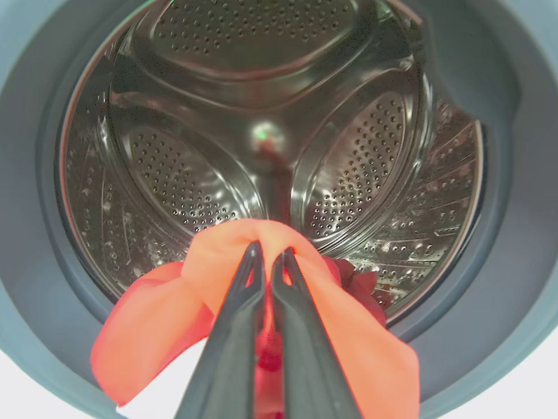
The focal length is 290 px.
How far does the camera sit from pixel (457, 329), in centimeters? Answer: Roughly 19.0 cm.
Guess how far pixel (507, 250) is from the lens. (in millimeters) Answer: Pixel (507, 250) sits about 166 mm away.
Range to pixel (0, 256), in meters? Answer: It's roughly 0.140 m from the lens.
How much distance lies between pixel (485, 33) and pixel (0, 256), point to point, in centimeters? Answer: I'd say 26.0 cm.
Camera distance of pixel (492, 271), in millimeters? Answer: Estimated at 176 mm.
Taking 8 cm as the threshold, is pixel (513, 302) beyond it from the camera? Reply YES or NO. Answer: YES.
